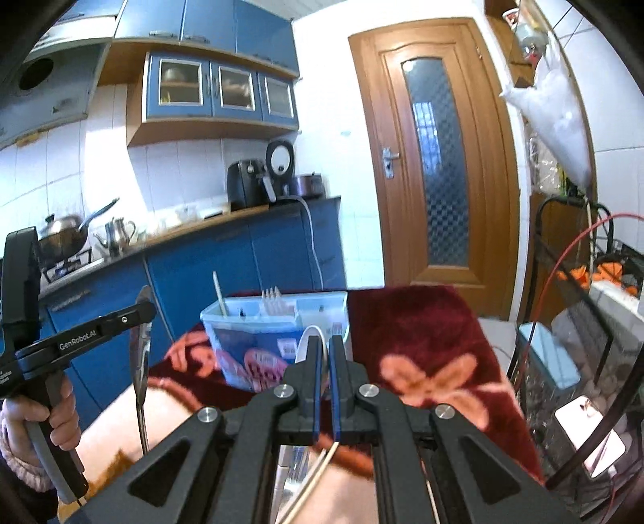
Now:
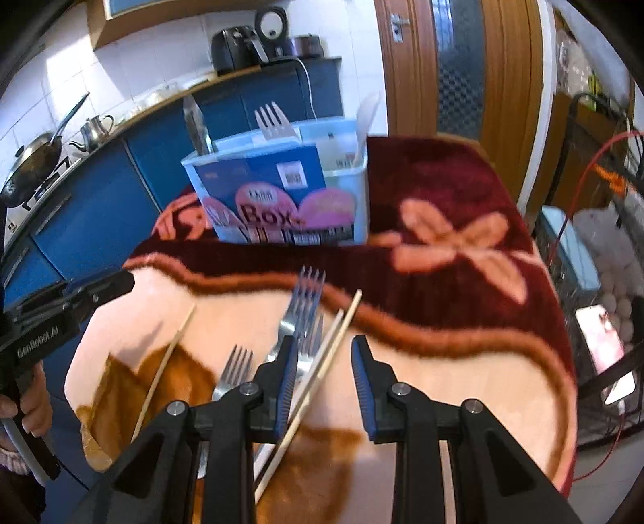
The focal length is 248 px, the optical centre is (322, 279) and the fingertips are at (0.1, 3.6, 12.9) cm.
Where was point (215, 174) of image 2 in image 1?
[228, 336]
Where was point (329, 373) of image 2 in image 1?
[312, 494]
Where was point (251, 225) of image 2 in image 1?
[255, 379]
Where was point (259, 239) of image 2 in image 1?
[261, 389]
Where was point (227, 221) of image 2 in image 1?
[235, 371]
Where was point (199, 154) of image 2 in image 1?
[215, 313]
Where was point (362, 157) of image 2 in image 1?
[345, 330]
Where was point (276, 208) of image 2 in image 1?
[276, 369]
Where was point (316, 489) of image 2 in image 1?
out of view
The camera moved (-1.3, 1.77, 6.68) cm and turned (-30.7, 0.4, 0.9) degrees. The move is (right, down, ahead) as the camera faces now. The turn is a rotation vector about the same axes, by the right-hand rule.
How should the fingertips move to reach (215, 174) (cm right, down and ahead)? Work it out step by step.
Same point in image 1: (228, 336)
Lens distortion: too large to triangulate
Depth ~ 19.2 cm
Right of the camera ~ -9.6 cm
Down from the camera ~ -9.4 cm
From the fingertips = (right, down, depth) - fingertips = (-9.6, -9.4, 19.2) - (0.1, 3.6, 12.9) = (-9.7, -13.0, 6.3) cm
Would closing now pinch that exact spot? no
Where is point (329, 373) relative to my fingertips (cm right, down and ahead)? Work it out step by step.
Same point in image 1: (312, 494)
Lens distortion: too large to triangulate
Depth ~ 16.8 cm
Right of the camera ~ 0.5 cm
Down from the camera ~ 6.7 cm
From the fingertips = (right, down, depth) - fingertips = (0.5, 6.7, 16.8) - (0.1, 3.6, 12.9) = (0.4, 3.1, 3.9) cm
Would closing now pinch that exact spot? no
